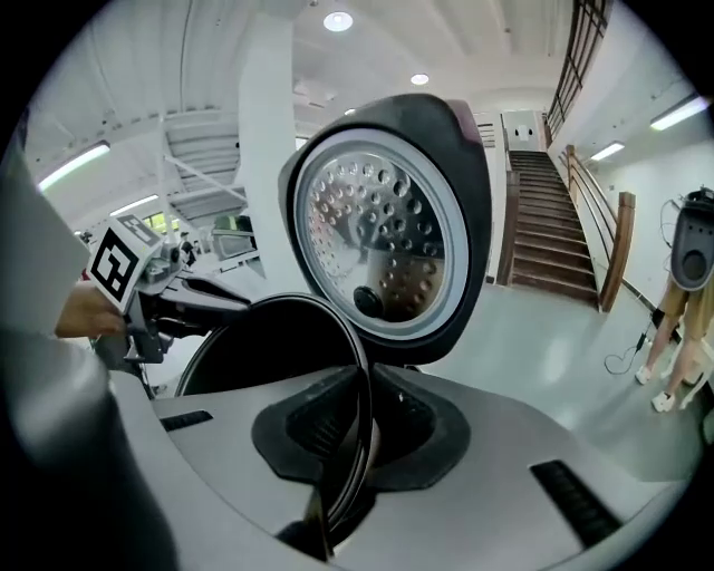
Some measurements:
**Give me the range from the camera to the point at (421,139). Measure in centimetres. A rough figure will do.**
8 centimetres

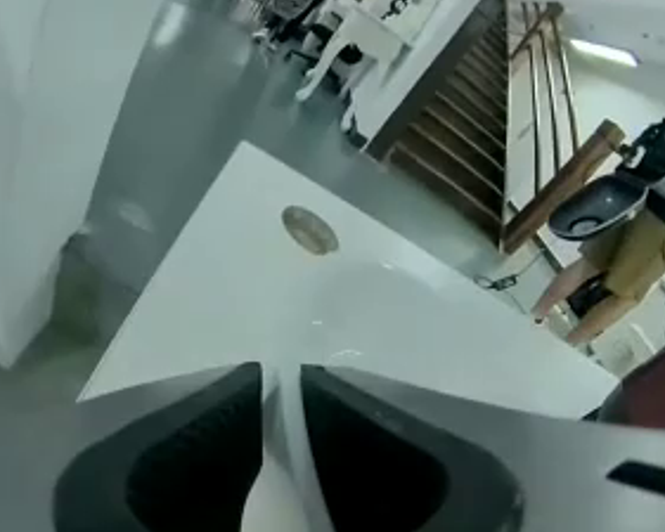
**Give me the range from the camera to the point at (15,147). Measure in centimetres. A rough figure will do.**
30 centimetres

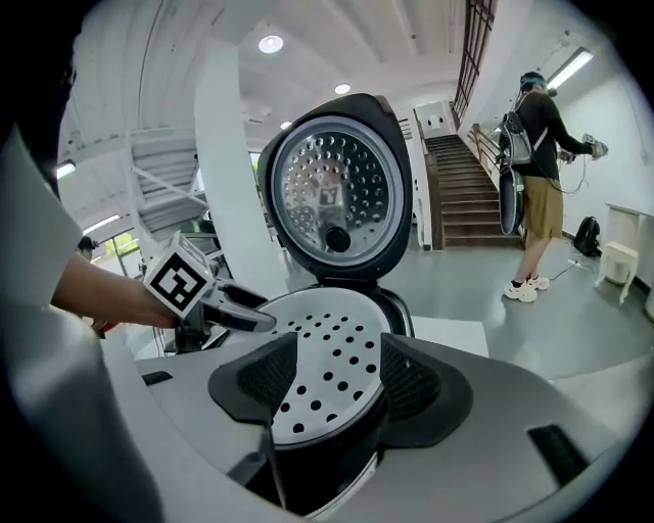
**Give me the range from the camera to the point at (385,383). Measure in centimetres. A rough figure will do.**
8 centimetres

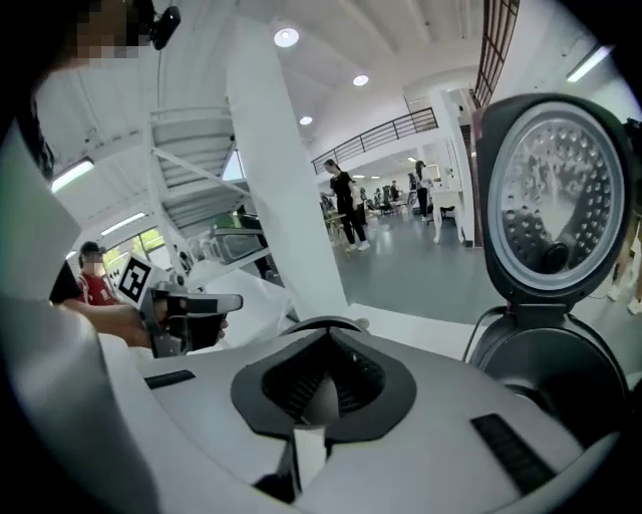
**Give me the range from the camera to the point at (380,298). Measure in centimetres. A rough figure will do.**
150 centimetres

